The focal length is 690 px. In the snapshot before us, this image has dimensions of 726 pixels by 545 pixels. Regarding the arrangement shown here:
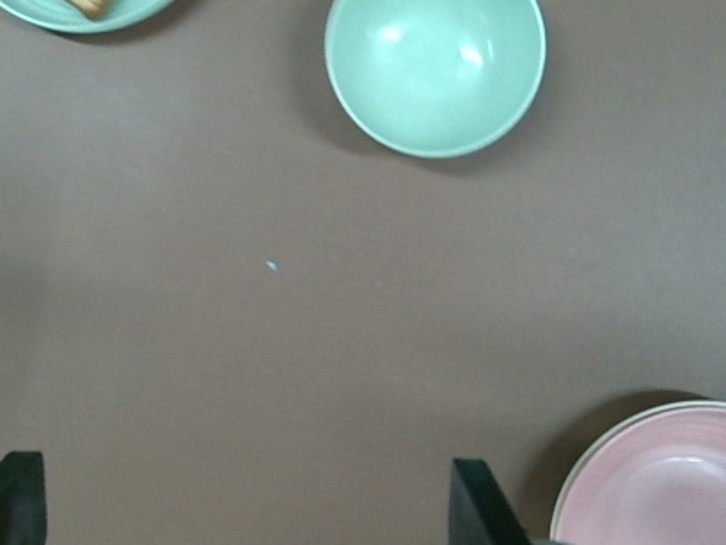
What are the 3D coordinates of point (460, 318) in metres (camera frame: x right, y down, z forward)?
(0.067, 0.032, 0.495)

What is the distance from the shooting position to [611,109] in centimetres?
48.8

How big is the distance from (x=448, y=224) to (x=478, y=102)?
0.086 metres

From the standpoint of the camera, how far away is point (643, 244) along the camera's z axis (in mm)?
497

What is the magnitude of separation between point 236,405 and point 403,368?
12.2 cm

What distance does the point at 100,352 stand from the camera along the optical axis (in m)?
0.486

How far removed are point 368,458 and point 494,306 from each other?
14.0 centimetres

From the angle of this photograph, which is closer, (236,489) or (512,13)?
(512,13)

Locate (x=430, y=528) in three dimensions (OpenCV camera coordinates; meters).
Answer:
(0.047, 0.181, 0.506)

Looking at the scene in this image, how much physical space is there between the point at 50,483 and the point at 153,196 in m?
0.225

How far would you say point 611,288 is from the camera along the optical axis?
1.635 feet

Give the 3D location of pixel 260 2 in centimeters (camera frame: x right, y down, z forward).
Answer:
(-7.2, -19.0, 47.1)

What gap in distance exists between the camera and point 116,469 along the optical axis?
19.41 inches

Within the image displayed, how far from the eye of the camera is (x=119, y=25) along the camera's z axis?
0.449m

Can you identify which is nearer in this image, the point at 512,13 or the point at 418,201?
the point at 512,13

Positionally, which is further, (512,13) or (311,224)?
(311,224)

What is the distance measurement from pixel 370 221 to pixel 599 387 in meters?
0.198

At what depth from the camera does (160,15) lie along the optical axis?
1.536 feet

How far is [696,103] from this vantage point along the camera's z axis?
49.1cm

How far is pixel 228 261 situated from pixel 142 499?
0.185 meters

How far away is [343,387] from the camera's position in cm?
49.6
